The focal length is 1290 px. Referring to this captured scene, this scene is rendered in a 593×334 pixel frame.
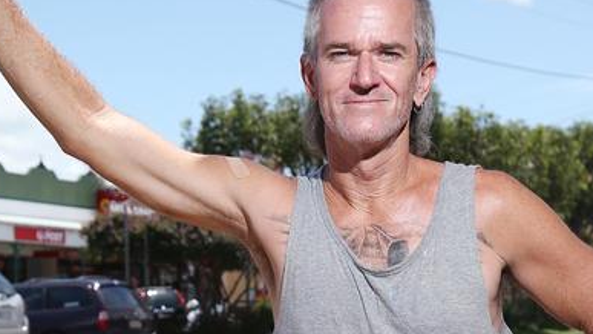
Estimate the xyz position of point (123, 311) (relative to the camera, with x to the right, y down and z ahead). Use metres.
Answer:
(-3.07, 2.57, 22.72)

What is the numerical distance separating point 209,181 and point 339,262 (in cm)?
31

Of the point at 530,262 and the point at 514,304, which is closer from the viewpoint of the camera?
the point at 530,262

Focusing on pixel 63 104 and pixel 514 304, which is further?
pixel 514 304

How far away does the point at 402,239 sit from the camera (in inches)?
87.6

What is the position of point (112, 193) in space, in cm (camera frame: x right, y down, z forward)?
(-470, 68, 3279)

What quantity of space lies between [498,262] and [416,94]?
0.36 meters

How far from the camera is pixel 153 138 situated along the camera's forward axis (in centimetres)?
233

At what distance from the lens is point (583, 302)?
2278 millimetres

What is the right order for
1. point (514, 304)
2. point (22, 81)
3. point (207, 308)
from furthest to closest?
point (514, 304), point (207, 308), point (22, 81)

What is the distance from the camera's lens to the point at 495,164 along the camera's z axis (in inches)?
1355

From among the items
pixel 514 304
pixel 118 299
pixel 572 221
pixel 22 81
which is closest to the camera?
pixel 22 81

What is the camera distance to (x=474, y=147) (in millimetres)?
34488

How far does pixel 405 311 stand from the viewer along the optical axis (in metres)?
2.07

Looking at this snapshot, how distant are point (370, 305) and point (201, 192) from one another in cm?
41

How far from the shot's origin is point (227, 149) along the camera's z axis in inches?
1415

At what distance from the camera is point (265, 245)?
2274mm

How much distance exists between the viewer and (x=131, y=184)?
232cm

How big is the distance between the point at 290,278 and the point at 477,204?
36 cm

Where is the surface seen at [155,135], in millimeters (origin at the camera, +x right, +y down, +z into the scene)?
(-257, -57, 2341)

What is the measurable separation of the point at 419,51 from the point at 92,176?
49940mm

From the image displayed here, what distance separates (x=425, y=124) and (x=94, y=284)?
20.8 m
